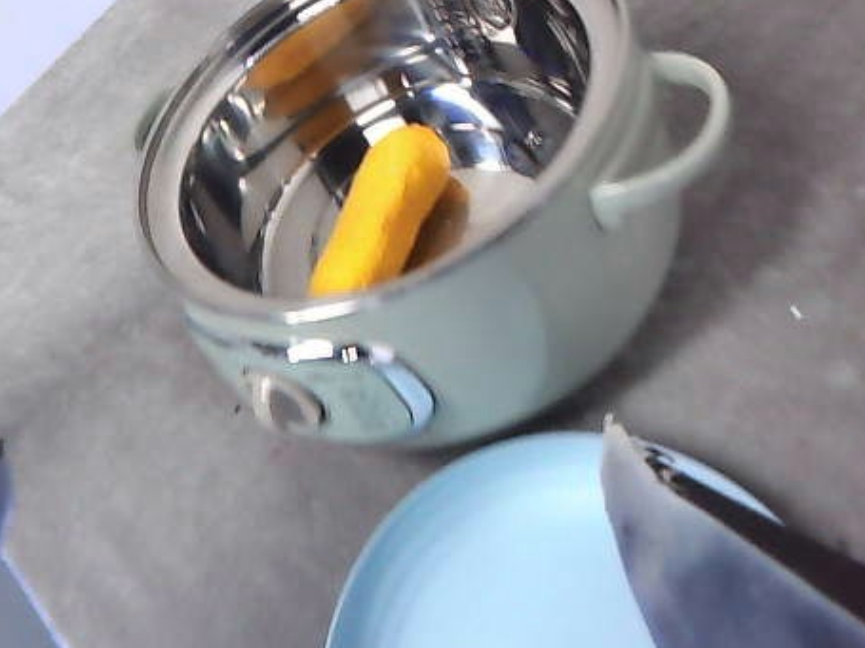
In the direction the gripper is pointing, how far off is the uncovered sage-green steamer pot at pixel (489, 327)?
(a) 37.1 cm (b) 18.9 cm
b
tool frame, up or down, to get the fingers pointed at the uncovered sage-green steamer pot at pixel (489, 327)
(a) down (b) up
a
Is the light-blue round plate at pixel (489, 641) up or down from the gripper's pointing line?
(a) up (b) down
b
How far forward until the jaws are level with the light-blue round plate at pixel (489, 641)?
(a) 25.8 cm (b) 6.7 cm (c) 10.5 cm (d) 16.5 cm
d
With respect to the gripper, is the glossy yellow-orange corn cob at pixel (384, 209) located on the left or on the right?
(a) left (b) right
b
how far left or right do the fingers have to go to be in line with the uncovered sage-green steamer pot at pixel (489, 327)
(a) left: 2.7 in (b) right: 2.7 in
b
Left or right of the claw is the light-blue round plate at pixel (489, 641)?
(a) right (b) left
a
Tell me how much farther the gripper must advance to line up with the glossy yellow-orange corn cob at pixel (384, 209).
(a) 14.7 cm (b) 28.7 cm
b
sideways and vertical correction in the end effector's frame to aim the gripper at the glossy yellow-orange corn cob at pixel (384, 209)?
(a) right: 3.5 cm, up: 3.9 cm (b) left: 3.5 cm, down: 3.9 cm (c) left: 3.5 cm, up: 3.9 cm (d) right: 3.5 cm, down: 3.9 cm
d
